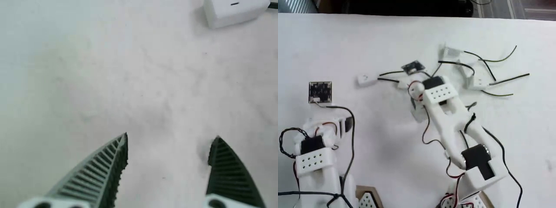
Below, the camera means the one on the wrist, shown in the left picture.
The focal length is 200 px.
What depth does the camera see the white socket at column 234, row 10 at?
approx. 168 millimeters

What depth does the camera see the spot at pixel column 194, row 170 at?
approx. 168 millimeters

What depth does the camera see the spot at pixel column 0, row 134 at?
approx. 199 millimeters

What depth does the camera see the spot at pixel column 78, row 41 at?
approx. 207 millimeters

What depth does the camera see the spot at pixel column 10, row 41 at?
approx. 218 millimeters

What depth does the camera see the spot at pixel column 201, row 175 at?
approx. 167 millimeters

